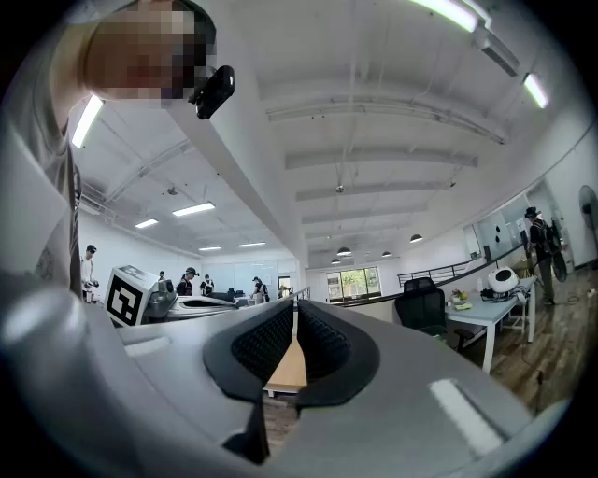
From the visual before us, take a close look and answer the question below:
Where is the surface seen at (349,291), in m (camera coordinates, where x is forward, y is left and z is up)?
(6.362, -2.536, -2.766)

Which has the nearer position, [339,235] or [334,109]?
[334,109]

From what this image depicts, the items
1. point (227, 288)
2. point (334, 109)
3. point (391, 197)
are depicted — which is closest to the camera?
point (334, 109)

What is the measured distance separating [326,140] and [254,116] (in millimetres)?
1581

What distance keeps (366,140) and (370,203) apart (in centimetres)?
282.7

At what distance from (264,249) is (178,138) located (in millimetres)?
5493

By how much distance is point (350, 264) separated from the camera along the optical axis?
22.012ft

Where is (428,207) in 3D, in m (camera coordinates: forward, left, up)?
(4.875, -5.772, 1.199)

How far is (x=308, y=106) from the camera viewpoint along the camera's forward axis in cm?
163.0

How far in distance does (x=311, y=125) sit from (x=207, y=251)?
725.5cm

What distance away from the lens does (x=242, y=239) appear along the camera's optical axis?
21.719ft

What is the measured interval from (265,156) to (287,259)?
5.256 meters

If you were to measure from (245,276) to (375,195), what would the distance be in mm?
6373

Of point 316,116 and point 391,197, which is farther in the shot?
point 391,197

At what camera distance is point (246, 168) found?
1.209 meters

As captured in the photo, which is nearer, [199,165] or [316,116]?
[316,116]

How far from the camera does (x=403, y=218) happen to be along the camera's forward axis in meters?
5.812

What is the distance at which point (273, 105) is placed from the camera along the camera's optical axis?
1591mm

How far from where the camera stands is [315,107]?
164.4cm

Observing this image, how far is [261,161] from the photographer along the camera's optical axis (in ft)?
5.247

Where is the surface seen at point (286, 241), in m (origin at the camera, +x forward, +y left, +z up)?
(3.164, 0.253, -0.146)

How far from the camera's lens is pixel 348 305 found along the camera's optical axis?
1.343 m

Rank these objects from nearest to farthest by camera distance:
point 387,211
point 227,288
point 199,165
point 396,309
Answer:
point 396,309 → point 199,165 → point 387,211 → point 227,288
